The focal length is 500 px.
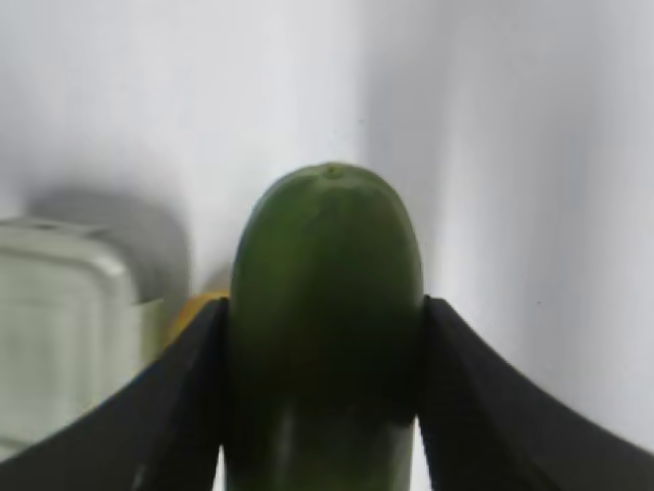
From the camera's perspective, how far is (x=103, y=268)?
0.239 m

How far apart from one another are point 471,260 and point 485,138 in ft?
0.208

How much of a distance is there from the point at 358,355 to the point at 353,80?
19.5 cm

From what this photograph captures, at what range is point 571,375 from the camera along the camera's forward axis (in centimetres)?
26.5

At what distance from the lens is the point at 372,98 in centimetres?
26.2

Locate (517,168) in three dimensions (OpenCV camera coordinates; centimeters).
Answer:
(9.6, -3.0, 25.6)

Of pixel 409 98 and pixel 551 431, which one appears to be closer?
pixel 551 431

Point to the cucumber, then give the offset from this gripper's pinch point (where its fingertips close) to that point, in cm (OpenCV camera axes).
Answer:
(326, 265), offset (0.1, -1.8, -3.0)

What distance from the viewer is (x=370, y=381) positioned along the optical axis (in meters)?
0.097

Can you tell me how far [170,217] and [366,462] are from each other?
217 millimetres

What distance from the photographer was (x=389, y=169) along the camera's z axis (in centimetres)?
26.5

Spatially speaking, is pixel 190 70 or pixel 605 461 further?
pixel 190 70

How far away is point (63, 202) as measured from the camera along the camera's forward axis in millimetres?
294

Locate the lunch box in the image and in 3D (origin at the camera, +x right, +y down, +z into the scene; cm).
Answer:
(61, 327), at (-12.6, 4.7, 23.7)

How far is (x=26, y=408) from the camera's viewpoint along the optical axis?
0.815ft

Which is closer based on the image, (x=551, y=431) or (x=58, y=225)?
(x=551, y=431)

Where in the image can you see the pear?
(195, 306)

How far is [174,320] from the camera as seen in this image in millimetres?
293

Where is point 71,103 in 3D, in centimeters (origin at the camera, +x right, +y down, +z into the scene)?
(-14.5, -6.9, 28.4)

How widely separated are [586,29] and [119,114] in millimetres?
246
